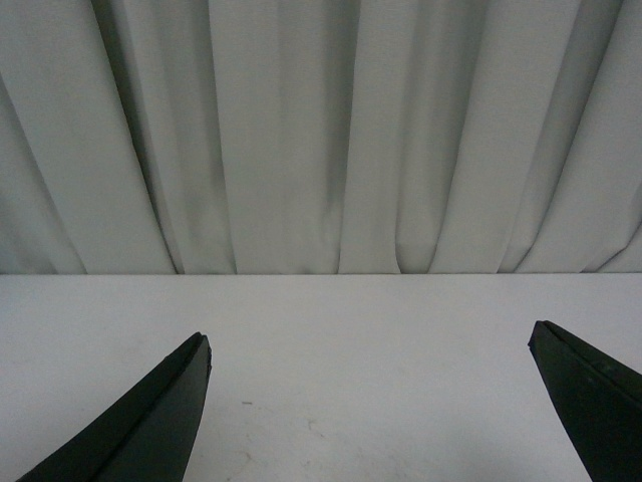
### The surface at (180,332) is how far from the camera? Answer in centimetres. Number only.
48

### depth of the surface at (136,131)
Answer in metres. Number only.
0.46

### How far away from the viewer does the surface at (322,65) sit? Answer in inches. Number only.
16

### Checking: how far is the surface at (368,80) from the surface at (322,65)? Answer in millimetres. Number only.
50

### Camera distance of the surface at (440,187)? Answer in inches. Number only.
19

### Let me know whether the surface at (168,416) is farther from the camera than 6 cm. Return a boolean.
true

